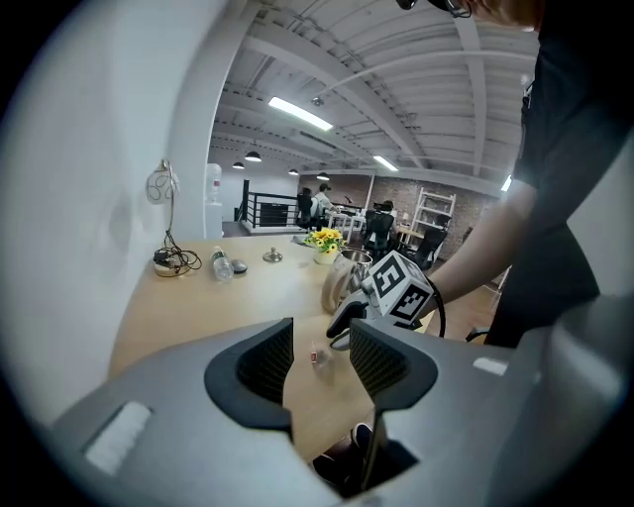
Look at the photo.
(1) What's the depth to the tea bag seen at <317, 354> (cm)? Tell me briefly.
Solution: Close to 29.1 cm.
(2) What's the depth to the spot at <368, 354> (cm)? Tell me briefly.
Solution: Close to 8.6 cm.
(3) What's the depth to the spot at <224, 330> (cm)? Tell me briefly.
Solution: Close to 29.5 cm.
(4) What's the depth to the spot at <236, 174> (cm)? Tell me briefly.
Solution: Close to 472.3 cm.
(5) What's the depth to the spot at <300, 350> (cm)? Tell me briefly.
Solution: Close to 29.6 cm.
